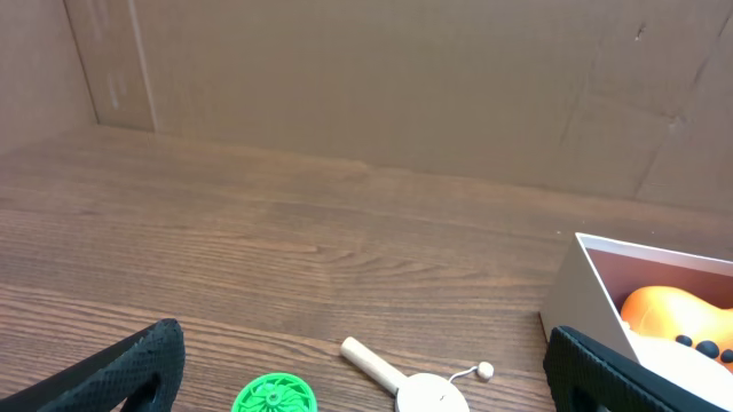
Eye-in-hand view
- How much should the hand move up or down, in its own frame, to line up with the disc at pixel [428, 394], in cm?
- Down by 15.7 centimeters
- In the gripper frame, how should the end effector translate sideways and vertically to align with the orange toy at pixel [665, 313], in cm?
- Right by 22.5 centimeters, down by 12.1 centimeters
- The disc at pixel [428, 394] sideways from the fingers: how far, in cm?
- Right by 4.3 centimeters
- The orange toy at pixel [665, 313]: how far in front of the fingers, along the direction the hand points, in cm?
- Approx. 14.4 centimeters
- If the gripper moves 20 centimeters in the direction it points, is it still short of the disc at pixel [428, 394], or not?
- Nope
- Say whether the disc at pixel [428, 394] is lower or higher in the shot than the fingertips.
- Lower
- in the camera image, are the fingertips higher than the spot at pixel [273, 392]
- Yep
